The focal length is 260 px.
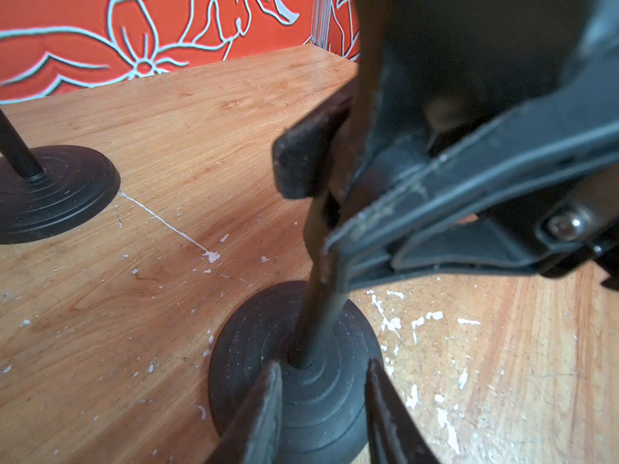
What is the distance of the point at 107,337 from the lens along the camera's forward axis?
7.23 inches

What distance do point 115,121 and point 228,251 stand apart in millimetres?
260

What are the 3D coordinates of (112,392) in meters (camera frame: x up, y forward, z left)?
(-0.090, 0.165, 0.117)

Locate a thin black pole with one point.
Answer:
[318, 280]

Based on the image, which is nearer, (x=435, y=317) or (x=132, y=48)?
(x=435, y=317)

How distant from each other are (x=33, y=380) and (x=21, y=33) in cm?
42.5

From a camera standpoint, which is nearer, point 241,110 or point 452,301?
point 452,301

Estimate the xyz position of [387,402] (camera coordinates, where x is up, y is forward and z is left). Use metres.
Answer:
(-0.044, 0.072, -0.022)

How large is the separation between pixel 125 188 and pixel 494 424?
1.189 feet

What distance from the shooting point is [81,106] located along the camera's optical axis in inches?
14.19

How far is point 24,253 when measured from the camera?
217mm

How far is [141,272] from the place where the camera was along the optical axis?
0.216 meters

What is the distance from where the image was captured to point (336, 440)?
0.148m

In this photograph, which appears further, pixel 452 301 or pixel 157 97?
pixel 157 97

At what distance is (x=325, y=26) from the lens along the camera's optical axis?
0.701 m

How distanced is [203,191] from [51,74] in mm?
327

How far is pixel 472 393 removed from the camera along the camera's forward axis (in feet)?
0.587

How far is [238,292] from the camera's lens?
21.2 centimetres
